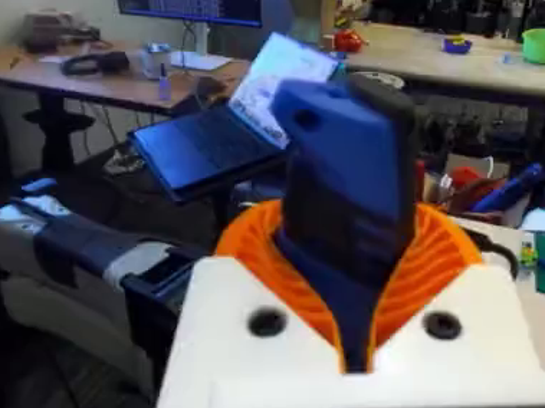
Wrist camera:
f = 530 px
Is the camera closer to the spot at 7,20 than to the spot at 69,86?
no
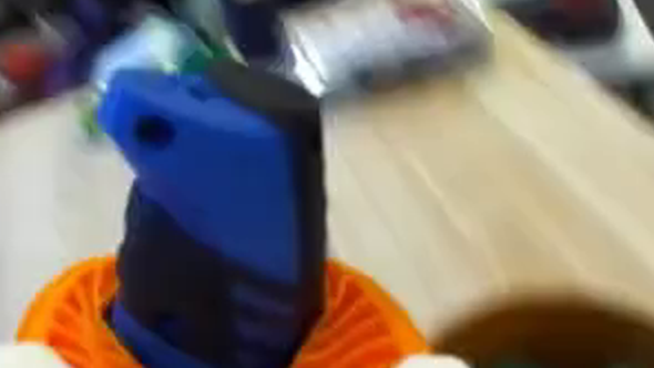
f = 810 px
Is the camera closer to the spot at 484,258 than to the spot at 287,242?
no
